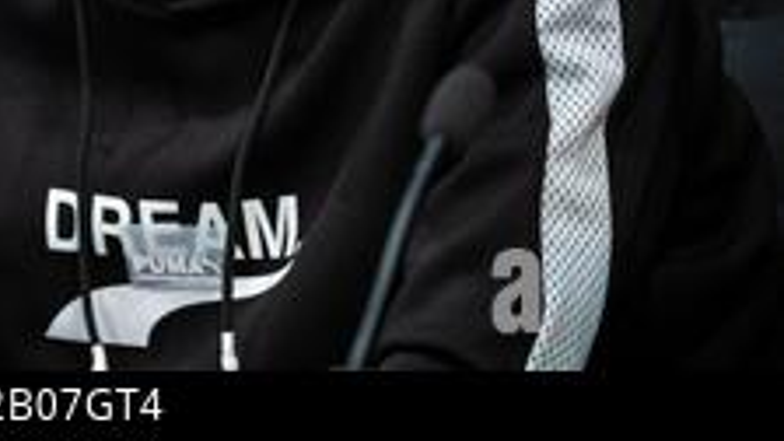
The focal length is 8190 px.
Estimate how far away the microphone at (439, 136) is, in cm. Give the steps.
Edges: (486, 70), (344, 366)
True size across the line of sight ≈ 12.6 cm
Size in the image = √((486 − 344)² + (366 − 70)²) = 328 px
Distance = focal length × true size ÷ size in the image = 8190 × 12.6 ÷ 328 = 314.6 cm
